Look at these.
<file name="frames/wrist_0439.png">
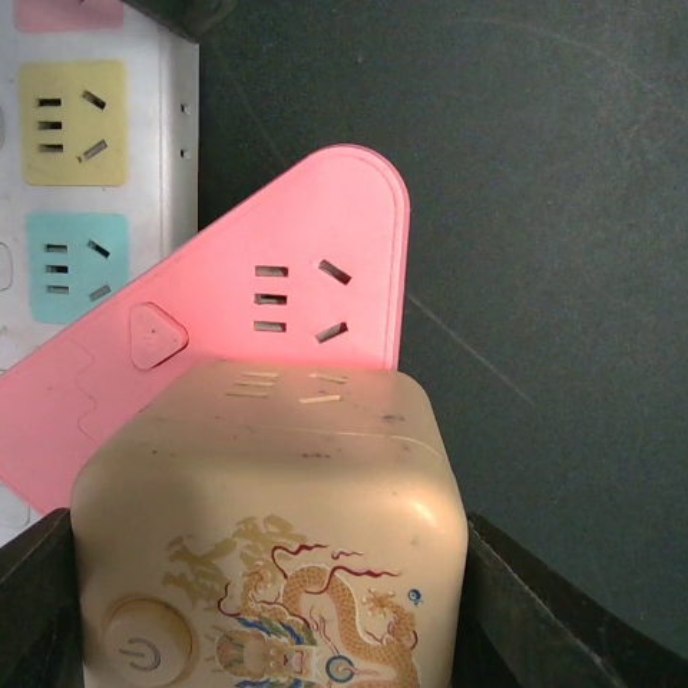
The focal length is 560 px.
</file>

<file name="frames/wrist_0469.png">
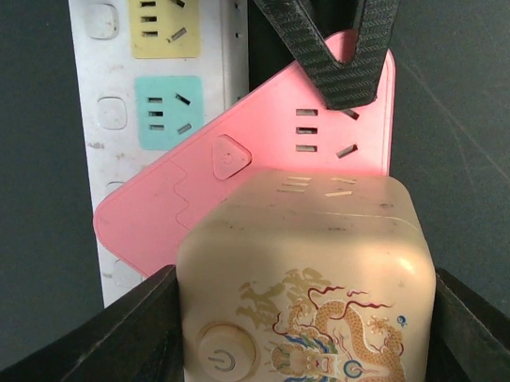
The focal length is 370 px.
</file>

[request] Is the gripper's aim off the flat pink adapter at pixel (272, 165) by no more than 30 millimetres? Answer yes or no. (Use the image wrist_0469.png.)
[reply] yes
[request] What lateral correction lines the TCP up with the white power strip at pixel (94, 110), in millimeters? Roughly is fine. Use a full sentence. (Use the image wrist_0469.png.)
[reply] Relative to the jaws, the side-to-side position of the white power strip at pixel (94, 110) is 101 millimetres left.
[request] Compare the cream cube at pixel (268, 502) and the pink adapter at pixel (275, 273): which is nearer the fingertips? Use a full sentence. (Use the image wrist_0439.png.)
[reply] Comparing the cream cube at pixel (268, 502) with the pink adapter at pixel (275, 273), the fingertips are nearer to the cream cube.
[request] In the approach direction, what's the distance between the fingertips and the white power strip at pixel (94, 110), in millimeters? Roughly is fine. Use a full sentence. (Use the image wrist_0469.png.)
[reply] For the fingertips to be even with the white power strip at pixel (94, 110), the arm must advance 94 millimetres.
